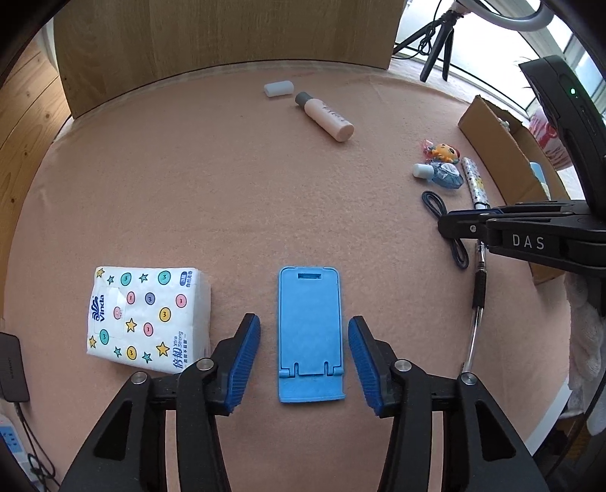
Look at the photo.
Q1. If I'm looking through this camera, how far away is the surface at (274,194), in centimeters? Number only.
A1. 15.9

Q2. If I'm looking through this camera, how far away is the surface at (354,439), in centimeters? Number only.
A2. 10.6

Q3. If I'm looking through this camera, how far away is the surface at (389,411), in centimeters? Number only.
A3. 6.1

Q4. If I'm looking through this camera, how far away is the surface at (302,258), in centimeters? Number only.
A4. 14.4

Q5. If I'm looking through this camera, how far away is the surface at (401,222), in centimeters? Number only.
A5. 16.5

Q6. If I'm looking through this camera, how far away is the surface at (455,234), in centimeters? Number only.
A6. 15.1

